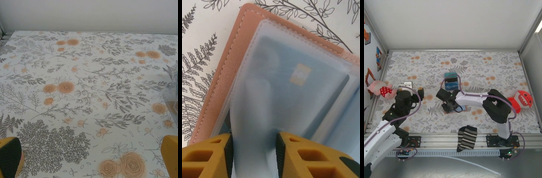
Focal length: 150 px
Input: Within 0.8 in, is the end effector aimed at the light-blue credit card at pixel column 304, row 89? Answer yes or no.
Output: no
Input: For this frame, decide whether the end effector is aligned with the tan-brown card holder at pixel column 227, row 70 to within 0.81 in. Answer yes or no.
Output: no
